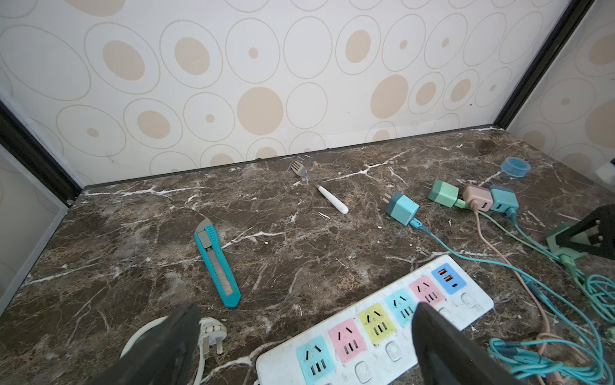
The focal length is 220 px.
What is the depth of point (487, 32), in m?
0.51
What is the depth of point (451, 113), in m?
0.65
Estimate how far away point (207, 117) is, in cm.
47.0
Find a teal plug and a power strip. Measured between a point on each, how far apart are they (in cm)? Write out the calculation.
Teal plug: pixel (504, 198), depth ≈ 41.4 cm
Power strip: pixel (357, 348), depth ≈ 24.3 cm
Offset in the image plane ≈ 36.1 cm
Depth offset = 41.4 - 24.3 = 17.1 cm
Distance = √(offset in the image plane² + depth offset²) = √(36.1² + 17.1²) = 39.9 cm
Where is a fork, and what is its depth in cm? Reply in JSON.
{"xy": [298, 166], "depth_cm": 49.1}
